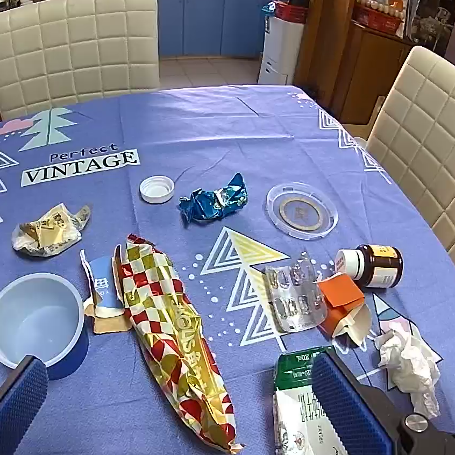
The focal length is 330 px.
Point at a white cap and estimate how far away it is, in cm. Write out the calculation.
Position in the image: (156, 190)
Opposite edges: (138, 189), (173, 189)
Size in pixels = 173 - 138 = 35 px
Actual size ~ 4.3 cm
Distance from the camera = focal length * actual size / size in pixels = 330 * 4.3 / 35 = 40.5 cm
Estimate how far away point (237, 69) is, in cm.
259.2
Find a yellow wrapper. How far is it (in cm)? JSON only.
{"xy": [50, 234], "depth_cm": 33.8}
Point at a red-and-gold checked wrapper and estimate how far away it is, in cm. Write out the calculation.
Position in the image: (179, 343)
Opposite edges: (146, 363), (202, 334)
Size in pixels = sqrt((202 - 146)**2 + (363 - 334)**2) = 63 px
Actual size ~ 5.3 cm
Distance from the camera = focal length * actual size / size in pixels = 330 * 5.3 / 63 = 27.8 cm
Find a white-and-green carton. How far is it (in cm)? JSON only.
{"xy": [303, 434], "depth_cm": 21.0}
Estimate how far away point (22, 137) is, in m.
0.490
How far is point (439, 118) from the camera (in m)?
0.445
